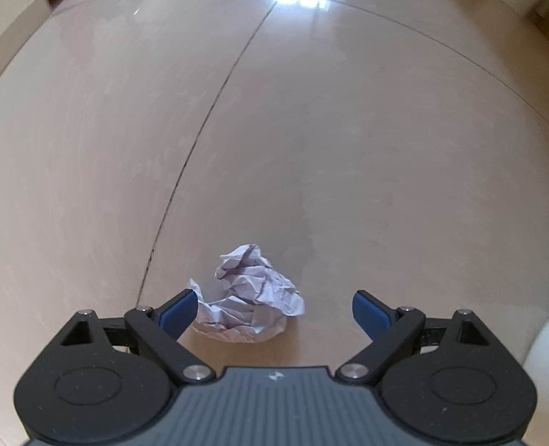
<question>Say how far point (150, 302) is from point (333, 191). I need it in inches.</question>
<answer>Roughly 7.2 in in a straight line.</answer>
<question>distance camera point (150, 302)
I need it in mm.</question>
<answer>I'd estimate 202 mm.</answer>
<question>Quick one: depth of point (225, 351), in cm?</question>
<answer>Estimated at 19.1 cm.</answer>
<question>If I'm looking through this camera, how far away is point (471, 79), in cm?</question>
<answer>Looks like 28.2 cm.</answer>
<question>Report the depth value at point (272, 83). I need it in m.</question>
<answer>About 0.260 m from the camera.</answer>
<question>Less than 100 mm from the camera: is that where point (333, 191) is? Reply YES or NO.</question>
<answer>NO.</answer>
